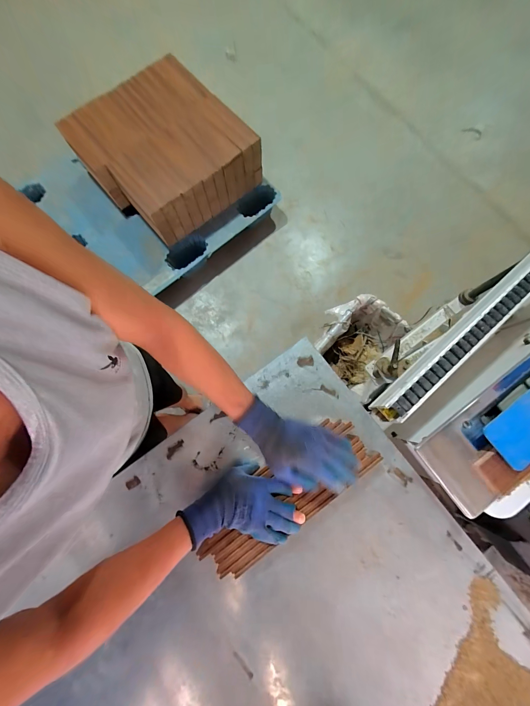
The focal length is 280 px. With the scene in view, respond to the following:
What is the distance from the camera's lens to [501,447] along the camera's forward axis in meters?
0.445

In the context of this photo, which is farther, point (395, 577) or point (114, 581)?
point (395, 577)

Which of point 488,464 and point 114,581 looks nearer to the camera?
point 114,581

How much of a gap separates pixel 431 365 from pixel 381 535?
350 millimetres

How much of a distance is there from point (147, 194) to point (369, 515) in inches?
52.82

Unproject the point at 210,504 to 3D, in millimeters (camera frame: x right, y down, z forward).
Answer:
(-89, 248, 448)

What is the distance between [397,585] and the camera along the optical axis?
1.734 feet

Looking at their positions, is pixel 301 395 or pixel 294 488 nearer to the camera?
pixel 294 488

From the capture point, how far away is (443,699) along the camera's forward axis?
498 millimetres

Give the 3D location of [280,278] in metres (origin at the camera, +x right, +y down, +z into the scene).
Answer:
(0.085, -0.402, 1.489)

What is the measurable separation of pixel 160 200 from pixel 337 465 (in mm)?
1166

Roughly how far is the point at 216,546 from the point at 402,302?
1.421 m

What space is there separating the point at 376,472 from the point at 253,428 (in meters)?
0.306

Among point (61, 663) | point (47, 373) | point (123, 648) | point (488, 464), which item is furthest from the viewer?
point (123, 648)

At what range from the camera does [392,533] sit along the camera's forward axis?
0.547m

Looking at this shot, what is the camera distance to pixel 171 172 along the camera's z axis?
1181mm

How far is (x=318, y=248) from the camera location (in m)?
1.546

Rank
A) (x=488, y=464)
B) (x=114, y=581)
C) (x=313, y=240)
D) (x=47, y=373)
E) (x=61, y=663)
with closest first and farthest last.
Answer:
(x=47, y=373) < (x=61, y=663) < (x=114, y=581) < (x=488, y=464) < (x=313, y=240)

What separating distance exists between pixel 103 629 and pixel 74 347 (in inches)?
13.14

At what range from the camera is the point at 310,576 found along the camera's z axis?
0.534 metres

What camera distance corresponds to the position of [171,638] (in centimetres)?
51.4

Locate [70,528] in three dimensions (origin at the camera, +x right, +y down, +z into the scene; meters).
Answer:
(-0.226, 0.204, 0.320)

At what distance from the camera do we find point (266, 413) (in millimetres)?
457
